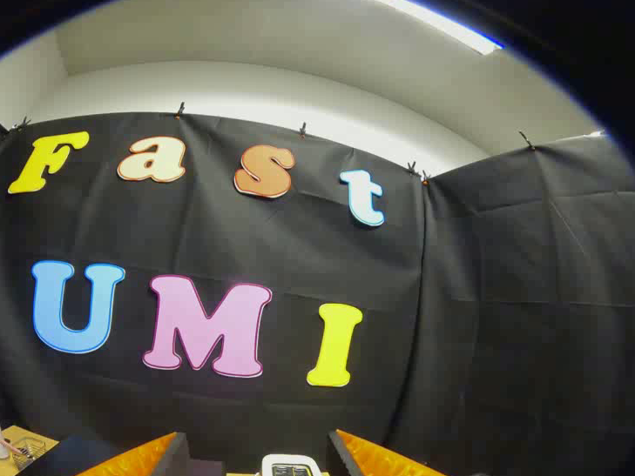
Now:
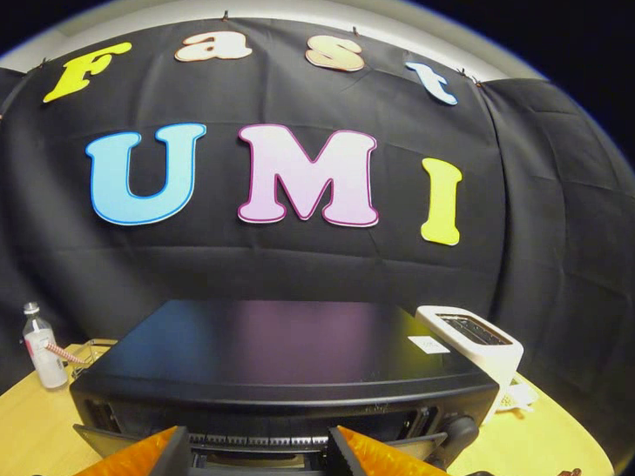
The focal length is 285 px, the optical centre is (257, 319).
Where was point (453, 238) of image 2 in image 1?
[342, 380]
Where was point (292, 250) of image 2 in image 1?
[186, 392]
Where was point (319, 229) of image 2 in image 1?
[209, 377]
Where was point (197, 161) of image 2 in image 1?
[114, 305]
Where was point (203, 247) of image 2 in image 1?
[112, 380]
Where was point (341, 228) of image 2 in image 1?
[228, 378]
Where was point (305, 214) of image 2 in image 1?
[197, 365]
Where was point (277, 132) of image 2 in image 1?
[182, 284]
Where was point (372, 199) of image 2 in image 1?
[258, 353]
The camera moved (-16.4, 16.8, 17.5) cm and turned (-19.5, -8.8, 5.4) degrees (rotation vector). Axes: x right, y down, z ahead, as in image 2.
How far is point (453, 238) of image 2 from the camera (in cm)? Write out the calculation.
In image 1: (342, 380)
Lens distortion: too large to triangulate
Depth by eye ≈ 67.0 cm
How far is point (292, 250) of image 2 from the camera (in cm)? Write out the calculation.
In image 1: (186, 392)
Lens distortion: too large to triangulate
Depth by eye ≈ 66.8 cm
